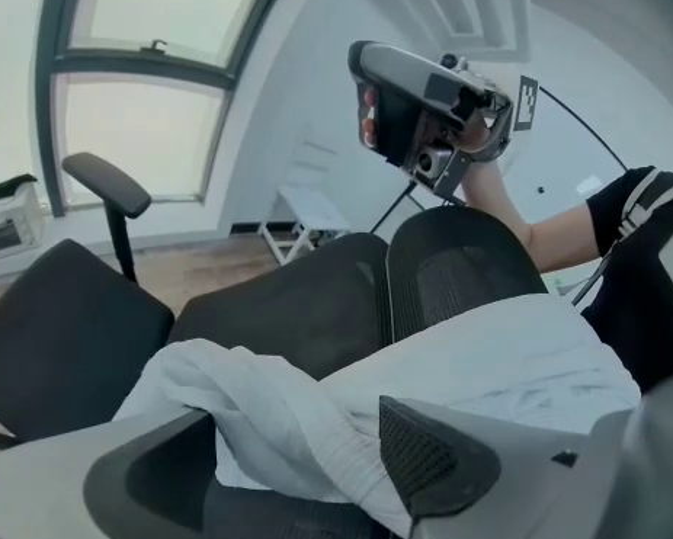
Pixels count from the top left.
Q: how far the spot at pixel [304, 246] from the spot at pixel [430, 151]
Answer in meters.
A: ~1.522 meters
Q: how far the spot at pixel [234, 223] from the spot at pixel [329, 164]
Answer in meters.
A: ~0.756 meters
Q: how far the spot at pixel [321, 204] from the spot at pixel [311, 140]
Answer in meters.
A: ~0.409 meters
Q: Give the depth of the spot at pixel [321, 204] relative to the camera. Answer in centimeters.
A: ~146.1 centimeters
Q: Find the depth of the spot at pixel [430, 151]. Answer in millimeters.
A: ~194 millimeters
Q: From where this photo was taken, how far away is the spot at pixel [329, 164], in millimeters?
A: ~1477 millimeters
